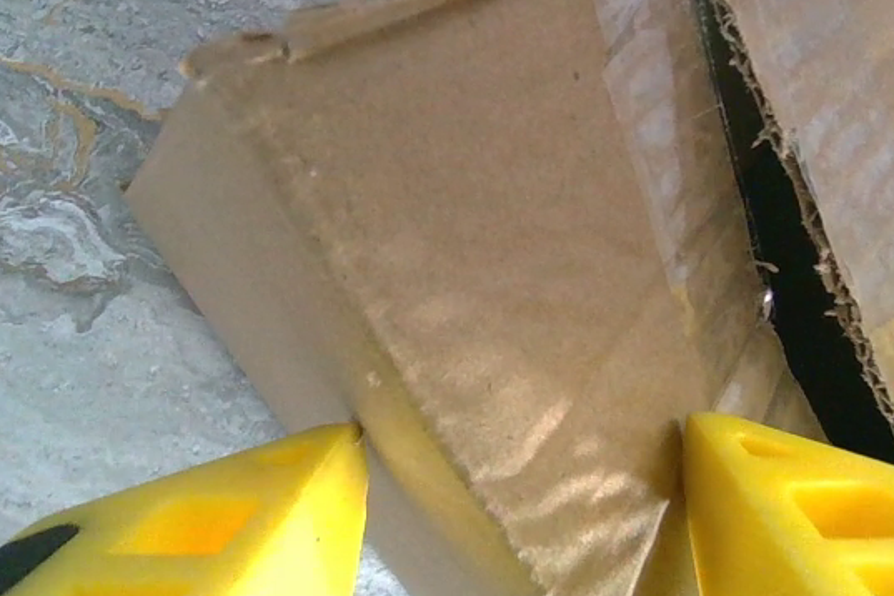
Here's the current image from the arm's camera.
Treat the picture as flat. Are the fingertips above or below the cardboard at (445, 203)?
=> below
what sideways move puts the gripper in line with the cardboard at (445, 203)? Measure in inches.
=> left 0.3 in
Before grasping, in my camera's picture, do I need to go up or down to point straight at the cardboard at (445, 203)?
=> up
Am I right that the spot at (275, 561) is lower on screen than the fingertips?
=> yes
